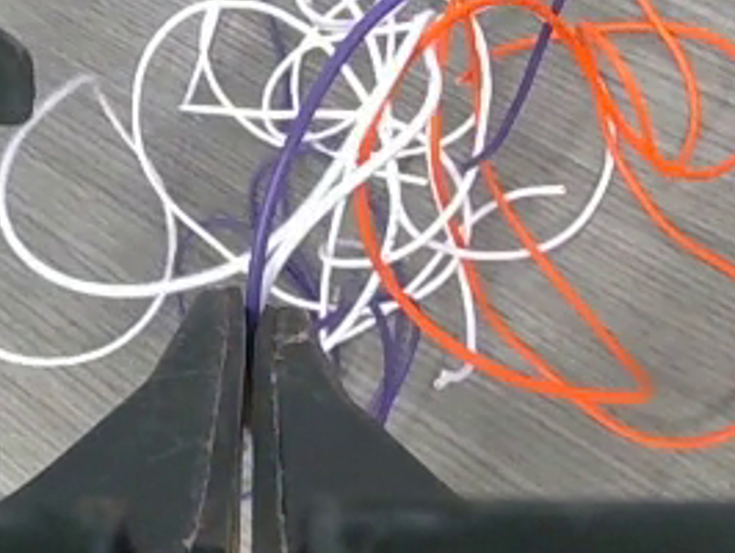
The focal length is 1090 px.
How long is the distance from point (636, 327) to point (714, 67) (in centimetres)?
6.7

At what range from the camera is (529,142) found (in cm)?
28.1

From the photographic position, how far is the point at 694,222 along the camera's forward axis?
0.269 m

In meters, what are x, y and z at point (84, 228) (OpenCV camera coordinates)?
(-0.082, -0.014, 0.307)

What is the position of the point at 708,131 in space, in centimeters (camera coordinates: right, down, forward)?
(8.3, -3.6, 27.1)

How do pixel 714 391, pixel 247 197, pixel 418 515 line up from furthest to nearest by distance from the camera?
pixel 247 197
pixel 714 391
pixel 418 515

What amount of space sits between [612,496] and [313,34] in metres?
0.142

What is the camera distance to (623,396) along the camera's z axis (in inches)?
10.53

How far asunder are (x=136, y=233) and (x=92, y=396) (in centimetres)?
4.7

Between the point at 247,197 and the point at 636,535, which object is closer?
the point at 636,535

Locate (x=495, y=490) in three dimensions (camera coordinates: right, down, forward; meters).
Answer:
(0.031, 0.052, 0.272)

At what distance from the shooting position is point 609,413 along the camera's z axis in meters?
0.268

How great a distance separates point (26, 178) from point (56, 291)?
3.6 centimetres

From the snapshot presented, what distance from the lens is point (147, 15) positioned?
1.020ft

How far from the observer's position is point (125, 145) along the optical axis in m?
0.307

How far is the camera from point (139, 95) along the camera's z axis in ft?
1.010

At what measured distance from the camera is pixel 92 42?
314 millimetres

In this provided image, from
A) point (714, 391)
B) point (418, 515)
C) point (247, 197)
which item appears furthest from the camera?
point (247, 197)

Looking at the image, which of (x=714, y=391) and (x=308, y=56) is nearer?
(x=714, y=391)

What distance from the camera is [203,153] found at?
0.988 feet

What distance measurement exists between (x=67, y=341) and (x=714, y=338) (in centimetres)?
17.1

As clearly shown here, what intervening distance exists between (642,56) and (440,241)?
69mm

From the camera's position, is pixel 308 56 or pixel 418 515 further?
pixel 308 56
